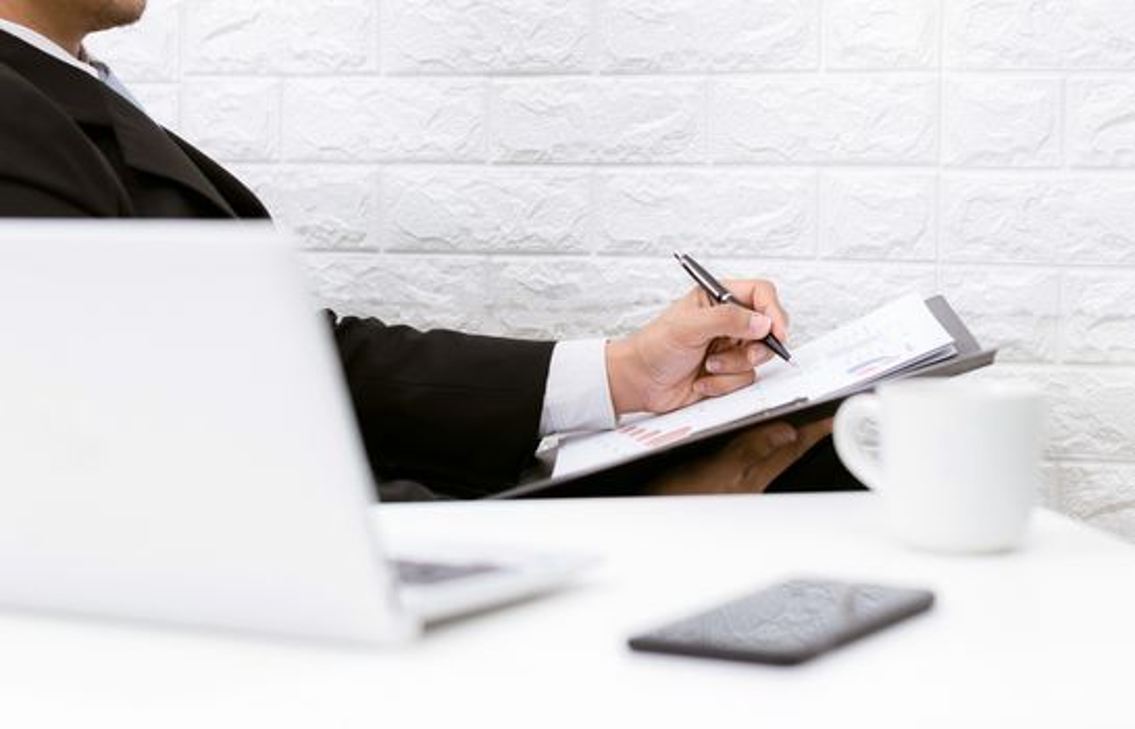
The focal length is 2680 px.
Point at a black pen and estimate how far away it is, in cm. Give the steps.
Pixel: (727, 298)
Endpoints: (675, 255), (792, 363)
Apparent size = sqrt((792 - 675)^2 + (363 - 255)^2) = 159 px
Actual size: about 10.8 cm
Distance = focal length * actual size / apparent size = 2680 * 10.8 / 159 = 182.0 cm
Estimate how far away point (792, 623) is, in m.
1.11
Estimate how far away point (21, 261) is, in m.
1.06
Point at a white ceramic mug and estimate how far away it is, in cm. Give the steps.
Pixel: (948, 459)
Endpoints: (836, 417), (1036, 492)
Apparent size = sqrt((1036 - 836)^2 + (492 - 417)^2) = 214 px
Actual size: about 9.9 cm
Distance = focal length * actual size / apparent size = 2680 * 9.9 / 214 = 124.0 cm
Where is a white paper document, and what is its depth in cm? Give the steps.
Pixel: (782, 384)
Endpoints: (557, 467), (940, 325)
Apparent size = sqrt((940 - 557)^2 + (467 - 325)^2) = 408 px
Actual size: about 25.4 cm
Distance = focal length * actual size / apparent size = 2680 * 25.4 / 408 = 166.8 cm
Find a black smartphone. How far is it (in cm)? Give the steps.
Pixel: (788, 621)
Endpoints: (632, 646), (931, 598)
Apparent size = sqrt((931 - 632)^2 + (646 - 598)^2) = 303 px
Actual size: about 12.6 cm
Distance = focal length * actual size / apparent size = 2680 * 12.6 / 303 = 111.4 cm
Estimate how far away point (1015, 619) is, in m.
1.15
